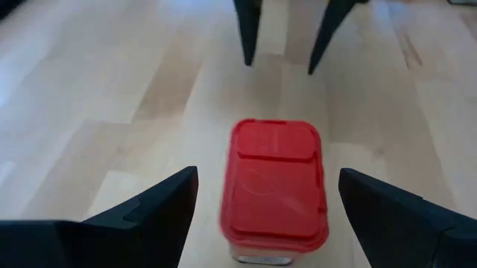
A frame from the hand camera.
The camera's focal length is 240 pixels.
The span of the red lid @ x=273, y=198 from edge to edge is 4.5 centimeters.
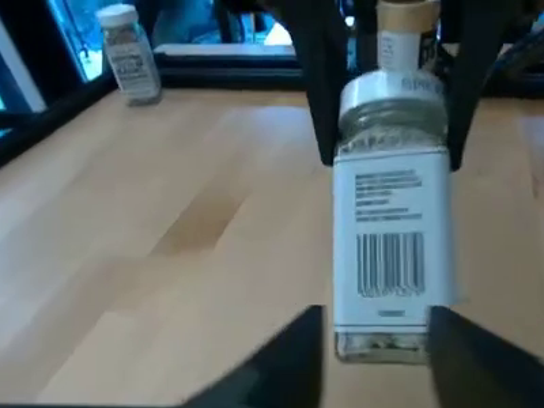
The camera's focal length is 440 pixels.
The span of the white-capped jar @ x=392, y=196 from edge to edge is 3.9 centimeters.
